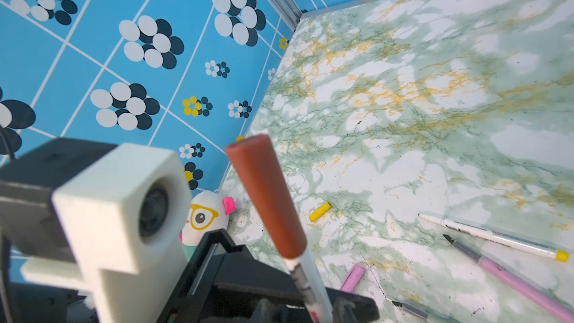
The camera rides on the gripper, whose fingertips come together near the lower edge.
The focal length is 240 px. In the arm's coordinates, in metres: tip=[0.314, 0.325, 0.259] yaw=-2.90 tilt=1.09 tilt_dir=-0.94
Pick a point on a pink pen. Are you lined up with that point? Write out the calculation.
Pink pen: pixel (550, 305)
Where the gripper would land if lowered vertically: (309, 313)
Error right in the picture: about 0.105 m
Error up in the picture: about 0.009 m
Picture right, in the arm's axes = (cos(yaw), sin(yaw)) = (cos(-2.90), sin(-2.90)) = (-0.971, -0.239)
Picture up, in the arm's axes = (-sin(yaw), cos(yaw)) = (0.239, -0.971)
Move = error right * picture right + error up * picture up = 0.105 * (-0.971, -0.239) + 0.009 * (0.239, -0.971) = (-0.100, -0.034) m
Goal = tip + move = (0.314, 0.325) + (-0.100, -0.034) = (0.214, 0.291) m
Length of the move = sqrt((-0.100)^2 + (-0.034)^2) = 0.106 m
Lined up (within 0.02 m)? 0.106 >= 0.02, so no
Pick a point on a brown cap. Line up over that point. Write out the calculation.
Brown cap: pixel (250, 154)
Where the gripper would land if lowered vertically: (309, 313)
Error right in the picture: about 0.023 m, ignoring height (the point only appears left of the landing spot because of the viewpoint)
Error up in the picture: about 0.034 m
Picture right, in the arm's axes = (cos(yaw), sin(yaw)) = (cos(-2.90), sin(-2.90)) = (-0.971, -0.239)
Picture up, in the arm's axes = (-sin(yaw), cos(yaw)) = (0.239, -0.971)
Move = error right * picture right + error up * picture up = 0.023 * (-0.971, -0.239) + 0.034 * (0.239, -0.971) = (-0.014, -0.039) m
Goal = tip + move = (0.314, 0.325) + (-0.014, -0.039) = (0.300, 0.286) m
Length of the move = sqrt((-0.014)^2 + (-0.039)^2) = 0.041 m
Lined up already (within 0.02 m)? 0.041 >= 0.02, so no
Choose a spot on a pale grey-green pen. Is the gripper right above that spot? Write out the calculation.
Pale grey-green pen: pixel (437, 322)
Where the gripper would land if lowered vertically: (309, 313)
Error right in the picture: about 0.012 m
Error up in the picture: about -0.004 m
Picture right, in the arm's axes = (cos(yaw), sin(yaw)) = (cos(-2.90), sin(-2.90)) = (-0.971, -0.239)
Picture up, in the arm's axes = (-sin(yaw), cos(yaw)) = (0.239, -0.971)
Move = error right * picture right + error up * picture up = 0.012 * (-0.971, -0.239) + (-0.004) * (0.239, -0.971) = (-0.013, 0.001) m
Goal = tip + move = (0.314, 0.325) + (-0.013, 0.001) = (0.301, 0.326) m
Length of the move = sqrt((-0.013)^2 + 0.001^2) = 0.013 m
Lined up (within 0.02 m)? 0.013 < 0.02, so yes
